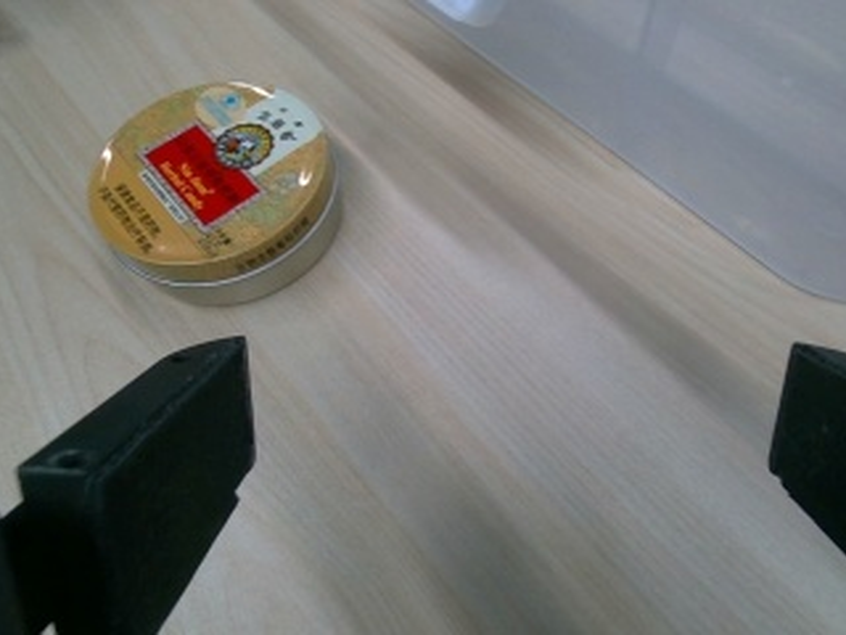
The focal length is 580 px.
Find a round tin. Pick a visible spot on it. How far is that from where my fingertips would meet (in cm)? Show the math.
Where the fingertips would meet: at (499, 350), depth ≈ 11.2 cm
Round tin: at (215, 212), depth ≈ 16.0 cm
Forward = object depth − fingertip depth = 16.0 − 11.2 = 4.8 cm
Right of the fingertips ≈ -7.5 cm
Down from the fingertips ≈ -3.6 cm
Distance = √(forward² + right² + down²) = √(4.8² + (-7.5)² + (-3.6)²) = 9.6 cm
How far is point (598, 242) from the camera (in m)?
0.177
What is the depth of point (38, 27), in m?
0.239
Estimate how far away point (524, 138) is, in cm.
19.8
